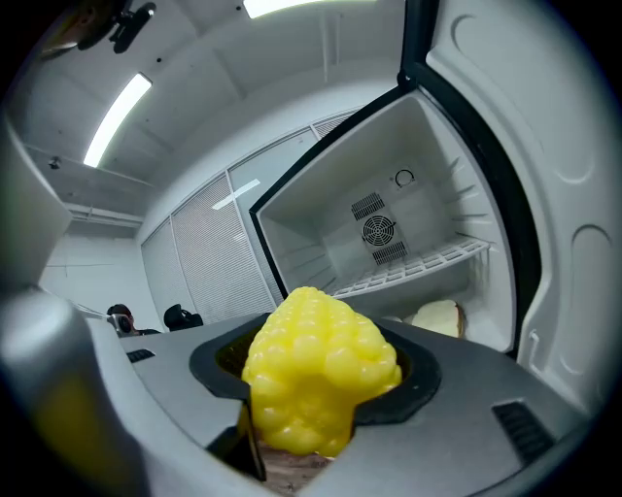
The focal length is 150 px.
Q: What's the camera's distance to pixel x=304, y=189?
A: That's 290 mm.
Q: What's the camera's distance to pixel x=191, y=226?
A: That's 1532 mm.
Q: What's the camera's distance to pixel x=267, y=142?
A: That's 1394 mm.
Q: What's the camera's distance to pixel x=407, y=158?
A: That's 282 mm.
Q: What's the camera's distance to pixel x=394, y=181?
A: That's 326 mm.
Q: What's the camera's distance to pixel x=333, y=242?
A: That's 447 mm.
